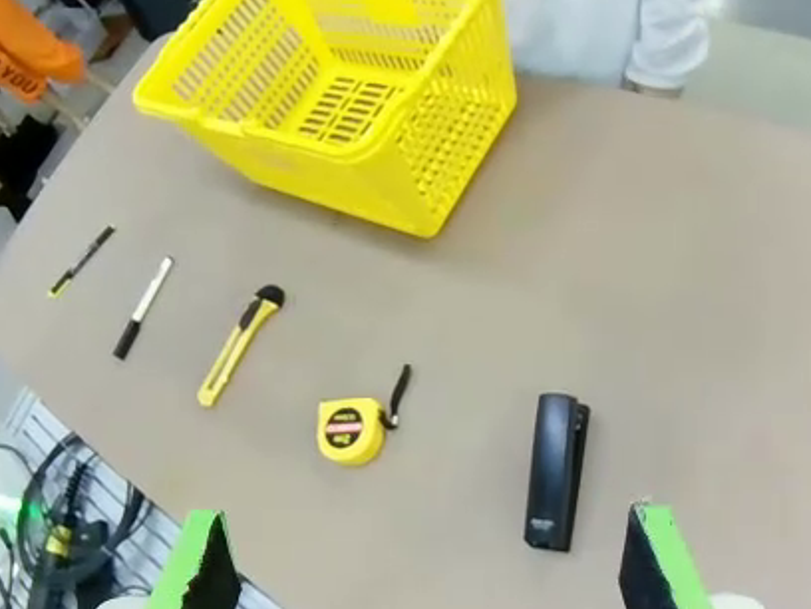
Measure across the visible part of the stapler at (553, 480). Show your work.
Real span ~ 11.6 cm
Edges: (544, 549), (565, 395)
Apparent span = sqrt((565 - 544)**2 + (549 - 395)**2) = 155 px
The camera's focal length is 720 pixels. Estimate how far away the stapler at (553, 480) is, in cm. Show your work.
Distance = focal length * real span / apparent span = 720 * 11.6 / 155 = 53.9 cm
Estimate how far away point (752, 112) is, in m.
1.690
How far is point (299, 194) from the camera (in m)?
0.776
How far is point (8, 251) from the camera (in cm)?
102.7
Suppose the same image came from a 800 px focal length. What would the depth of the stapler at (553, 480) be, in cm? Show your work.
Distance = focal length * real span / apparent span = 800 * 11.6 / 155 = 59.9 cm
